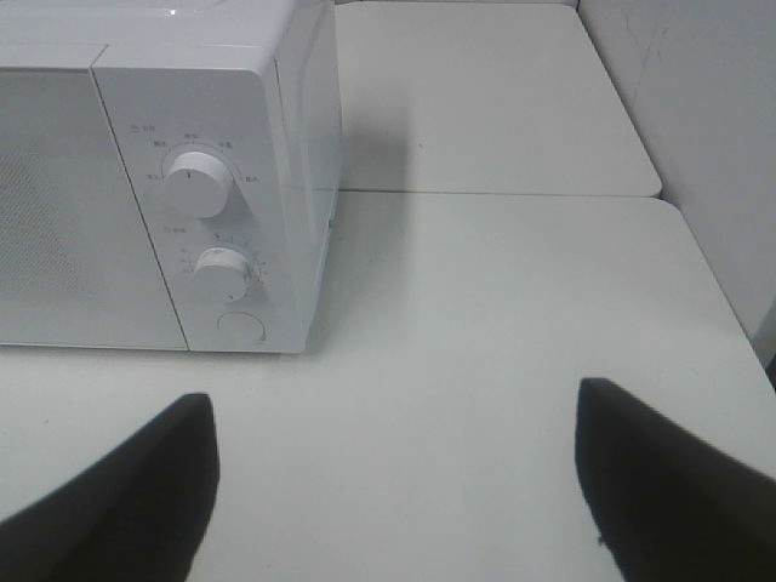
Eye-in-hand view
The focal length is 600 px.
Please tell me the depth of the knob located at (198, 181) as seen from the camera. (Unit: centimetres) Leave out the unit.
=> 34.2
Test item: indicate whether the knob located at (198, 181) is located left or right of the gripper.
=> left
